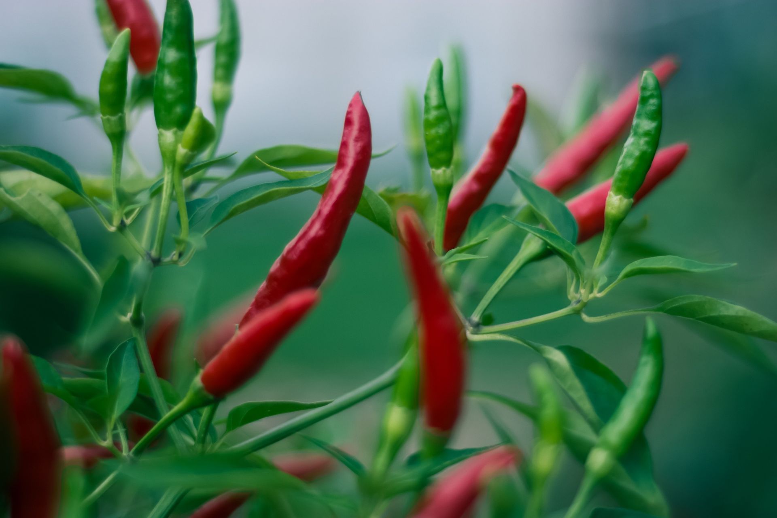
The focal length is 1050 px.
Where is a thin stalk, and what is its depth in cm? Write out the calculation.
Pixel: (318, 414)
Opposite edges: (228, 451), (398, 369)
Size in pixels = √((398 - 228)² + (451 - 369)²) = 189 px
True size ≈ 4.2 cm
Depth = focal length × true size / size in pixels = 1050 × 4.2 / 189 = 23.3 cm
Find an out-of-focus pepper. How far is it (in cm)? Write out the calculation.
Pixel: (434, 336)
Opposite edges: (411, 211), (444, 446)
Size in pixels = √((444 - 411)² + (446 - 211)²) = 237 px
True size ≈ 4.4 cm
Depth = focal length × true size / size in pixels = 1050 × 4.4 / 237 = 19.5 cm
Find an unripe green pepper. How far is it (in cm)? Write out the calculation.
Pixel: (633, 160)
Opposite edges: (597, 266), (655, 75)
Size in pixels = √((655 - 597)² + (266 - 75)²) = 200 px
True size ≈ 4.4 cm
Depth = focal length × true size / size in pixels = 1050 × 4.4 / 200 = 23.1 cm
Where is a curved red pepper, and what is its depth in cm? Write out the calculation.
Pixel: (324, 220)
Opposite edges: (243, 325), (368, 115)
Size in pixels = √((368 - 243)² + (325 - 115)²) = 244 px
True size ≈ 5.2 cm
Depth = focal length × true size / size in pixels = 1050 × 5.2 / 244 = 22.4 cm
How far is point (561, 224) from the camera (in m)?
0.243
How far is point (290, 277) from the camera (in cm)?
22.5
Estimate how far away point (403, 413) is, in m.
0.206
